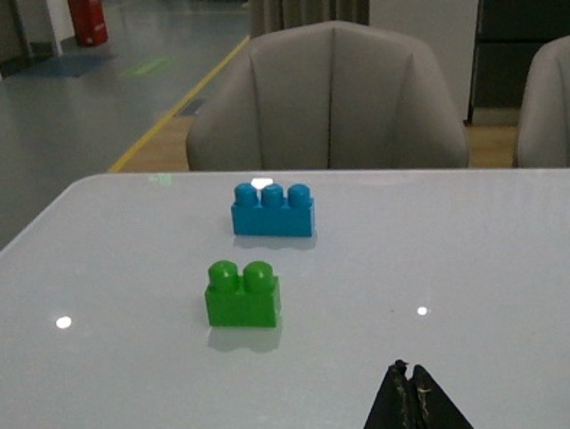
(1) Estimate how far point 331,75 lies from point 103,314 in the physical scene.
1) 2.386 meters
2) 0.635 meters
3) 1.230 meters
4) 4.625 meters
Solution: 2
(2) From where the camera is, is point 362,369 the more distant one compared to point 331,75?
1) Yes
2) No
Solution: 2
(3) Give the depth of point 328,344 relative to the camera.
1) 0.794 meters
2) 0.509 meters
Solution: 2
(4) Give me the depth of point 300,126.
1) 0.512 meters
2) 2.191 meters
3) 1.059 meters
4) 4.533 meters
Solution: 3
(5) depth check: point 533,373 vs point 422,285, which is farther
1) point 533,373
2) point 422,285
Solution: 2
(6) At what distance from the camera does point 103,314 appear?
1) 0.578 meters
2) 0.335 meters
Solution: 1
